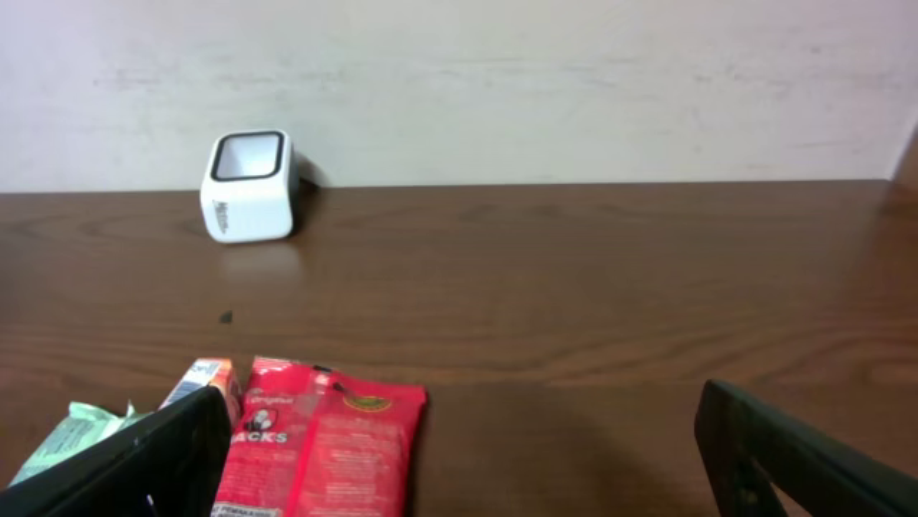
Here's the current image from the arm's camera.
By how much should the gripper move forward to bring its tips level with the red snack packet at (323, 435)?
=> It's 0.109 m.
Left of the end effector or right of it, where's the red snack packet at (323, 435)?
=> Looks like left.
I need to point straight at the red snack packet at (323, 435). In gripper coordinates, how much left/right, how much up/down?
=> Move the gripper 0.069 m left and 0.114 m down.
